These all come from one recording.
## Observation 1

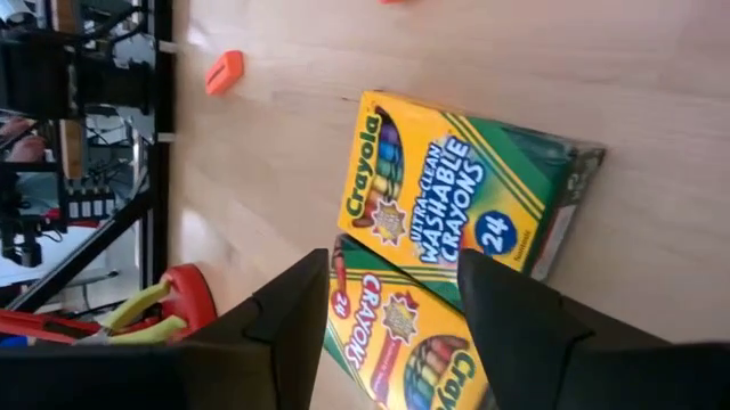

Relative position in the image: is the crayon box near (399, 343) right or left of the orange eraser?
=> right
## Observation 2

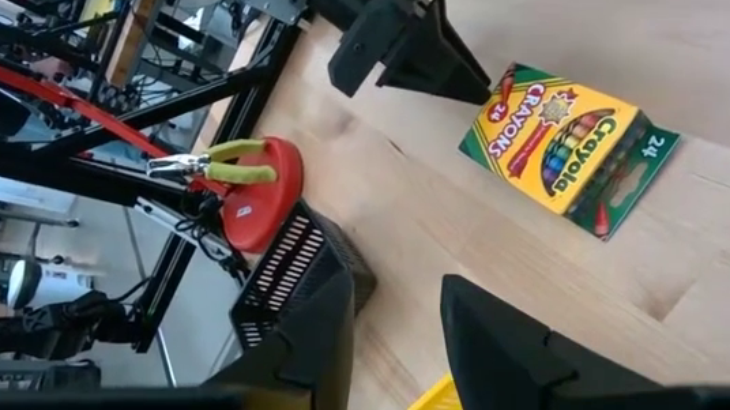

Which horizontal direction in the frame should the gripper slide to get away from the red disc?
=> right
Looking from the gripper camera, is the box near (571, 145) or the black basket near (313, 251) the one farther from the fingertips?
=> black basket
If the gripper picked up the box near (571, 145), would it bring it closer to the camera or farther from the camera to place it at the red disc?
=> farther
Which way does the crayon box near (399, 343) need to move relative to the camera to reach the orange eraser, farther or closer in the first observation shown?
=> farther
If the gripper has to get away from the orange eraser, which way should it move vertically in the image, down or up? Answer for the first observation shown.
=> down
